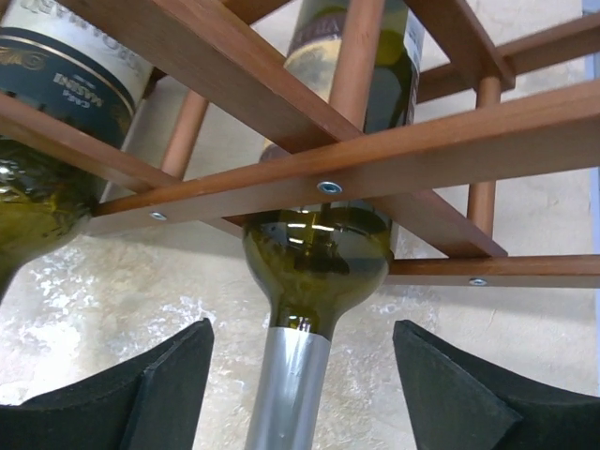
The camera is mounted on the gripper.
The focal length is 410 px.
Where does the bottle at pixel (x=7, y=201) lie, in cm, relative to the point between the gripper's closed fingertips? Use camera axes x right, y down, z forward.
(-13.1, -4.9, 3.1)
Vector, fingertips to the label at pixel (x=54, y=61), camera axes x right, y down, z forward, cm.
(-11.6, -11.4, 4.1)
